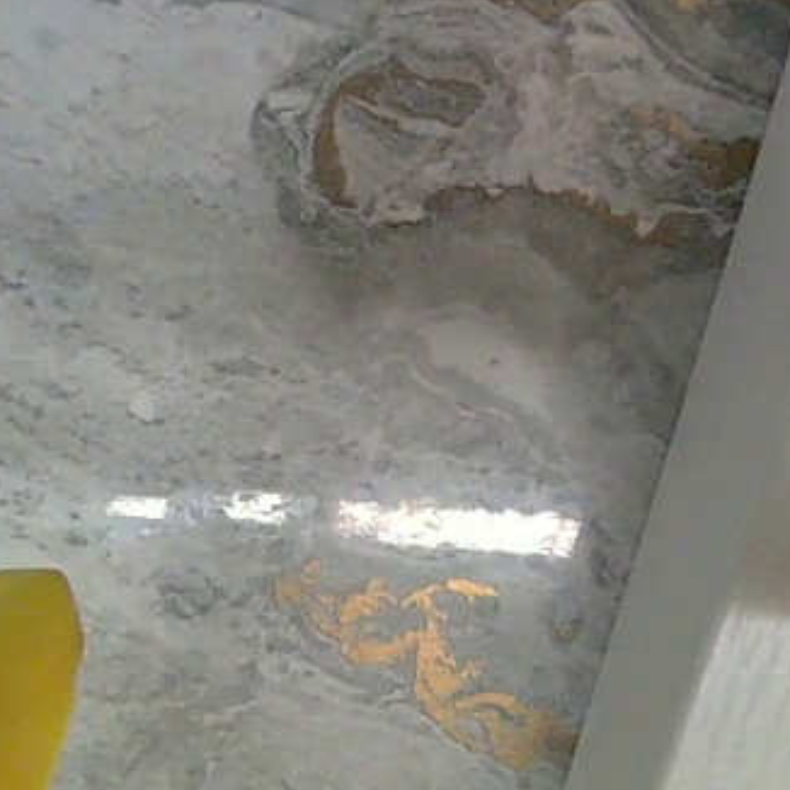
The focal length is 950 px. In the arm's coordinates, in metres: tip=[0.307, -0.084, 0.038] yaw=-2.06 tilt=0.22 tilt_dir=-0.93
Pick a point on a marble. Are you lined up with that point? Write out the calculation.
Marble: pixel (236, 107)
Going straight down, the gripper lands at: (480, 503)
Offset right in the picture ≈ -0.026 m
Offset up in the picture ≈ 0.049 m
Picture right, in the arm's axes = (cos(yaw), sin(yaw)) = (cos(-2.06), sin(-2.06)) = (-0.470, -0.883)
Picture up, in the arm's axes = (-sin(yaw), cos(yaw)) = (0.883, -0.470)
Move = offset right × picture right + offset up × picture up = -0.026 × (-0.470, -0.883) + 0.049 × (0.883, -0.470) = (0.055, 0.000) m
New position = tip + move = (0.307, -0.084) + (0.055, 0.000) = (0.362, -0.084) m
Length of the move = √(0.055² + 0.000²) = 0.055 m
Lined up (within 0.02 m)? 0.055 ≥ 0.02, so no
